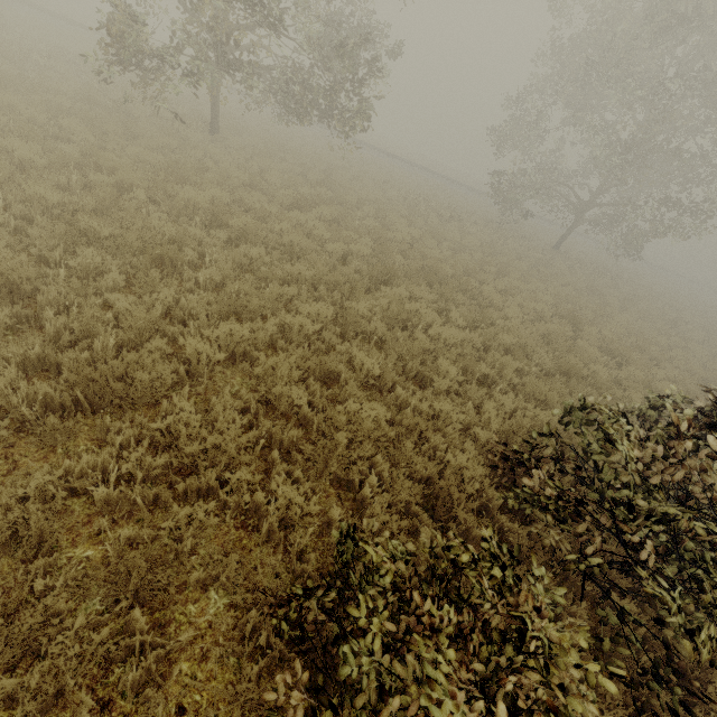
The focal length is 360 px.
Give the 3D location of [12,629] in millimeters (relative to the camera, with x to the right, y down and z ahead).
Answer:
(-2453, 1921, 2545)

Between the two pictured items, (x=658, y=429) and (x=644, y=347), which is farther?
(x=644, y=347)

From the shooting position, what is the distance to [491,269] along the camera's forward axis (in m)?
14.2

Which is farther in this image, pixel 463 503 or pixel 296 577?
pixel 463 503

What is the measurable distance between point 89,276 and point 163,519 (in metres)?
4.33

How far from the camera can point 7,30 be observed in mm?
16969

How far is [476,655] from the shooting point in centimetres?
204

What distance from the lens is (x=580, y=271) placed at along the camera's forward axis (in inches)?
886

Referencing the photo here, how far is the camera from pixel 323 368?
5.49 metres

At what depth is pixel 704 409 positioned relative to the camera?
5672 mm

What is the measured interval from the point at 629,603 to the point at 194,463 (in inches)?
217

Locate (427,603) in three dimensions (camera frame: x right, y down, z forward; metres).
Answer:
(0.37, 1.32, 1.93)

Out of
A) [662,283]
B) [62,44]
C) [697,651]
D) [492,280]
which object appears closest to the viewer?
[697,651]

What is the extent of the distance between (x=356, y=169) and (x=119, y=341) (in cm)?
2018

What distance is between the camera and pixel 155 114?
527 inches

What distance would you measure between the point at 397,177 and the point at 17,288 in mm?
24760

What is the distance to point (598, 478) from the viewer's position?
11.9 ft

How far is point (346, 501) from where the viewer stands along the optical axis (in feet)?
14.5

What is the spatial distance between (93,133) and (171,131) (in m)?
2.83

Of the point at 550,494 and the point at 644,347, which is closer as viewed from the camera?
the point at 550,494

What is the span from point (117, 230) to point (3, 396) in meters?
4.20

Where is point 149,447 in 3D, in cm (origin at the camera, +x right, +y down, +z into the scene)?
(-236, 101, 405)

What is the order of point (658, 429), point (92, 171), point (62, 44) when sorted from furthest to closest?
point (62, 44), point (92, 171), point (658, 429)
